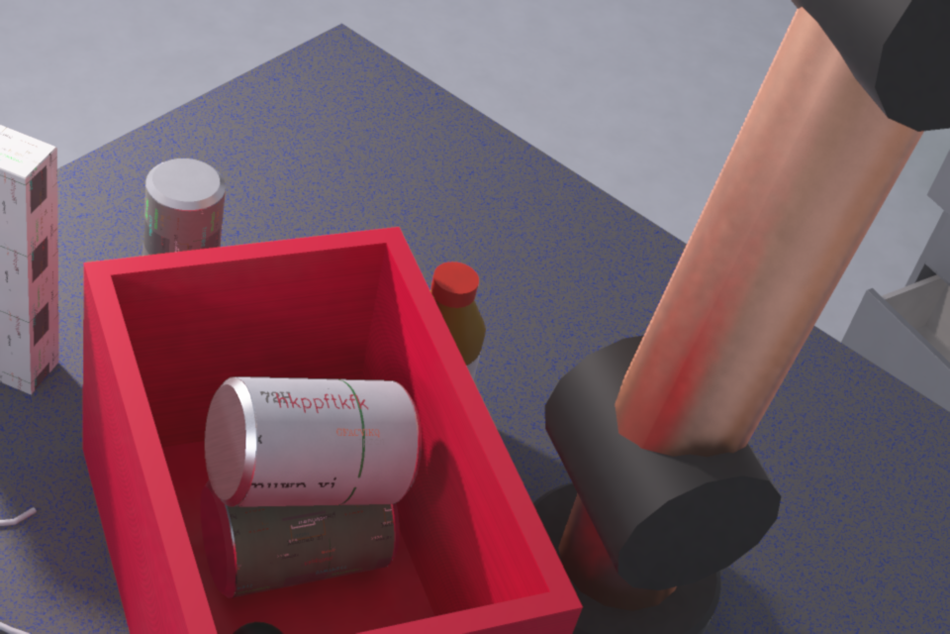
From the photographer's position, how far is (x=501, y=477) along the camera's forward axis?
86.5 cm

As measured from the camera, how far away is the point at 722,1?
3.284m

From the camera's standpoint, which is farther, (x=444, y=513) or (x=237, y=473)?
(x=444, y=513)

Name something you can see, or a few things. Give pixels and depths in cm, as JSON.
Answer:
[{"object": "can", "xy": [312, 442], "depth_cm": 87.9}]

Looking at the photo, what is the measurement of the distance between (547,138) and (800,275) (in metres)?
2.064

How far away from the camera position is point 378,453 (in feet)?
2.952

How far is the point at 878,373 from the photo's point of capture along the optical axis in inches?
48.73

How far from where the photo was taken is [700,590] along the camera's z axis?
1.006 meters

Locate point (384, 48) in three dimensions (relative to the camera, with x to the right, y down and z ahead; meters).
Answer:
(-0.171, -0.508, 2.943)

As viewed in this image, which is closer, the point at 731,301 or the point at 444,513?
the point at 731,301

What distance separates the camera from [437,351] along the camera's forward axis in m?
0.927

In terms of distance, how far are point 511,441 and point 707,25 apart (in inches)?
88.44

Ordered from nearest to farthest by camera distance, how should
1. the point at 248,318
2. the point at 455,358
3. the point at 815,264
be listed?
the point at 815,264
the point at 455,358
the point at 248,318

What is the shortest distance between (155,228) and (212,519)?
215mm

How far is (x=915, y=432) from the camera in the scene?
1198 mm

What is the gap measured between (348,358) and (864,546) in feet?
1.278

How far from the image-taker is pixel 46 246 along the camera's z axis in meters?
0.998

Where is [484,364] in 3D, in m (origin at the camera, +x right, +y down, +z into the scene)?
(0.007, 0.035, 1.167)
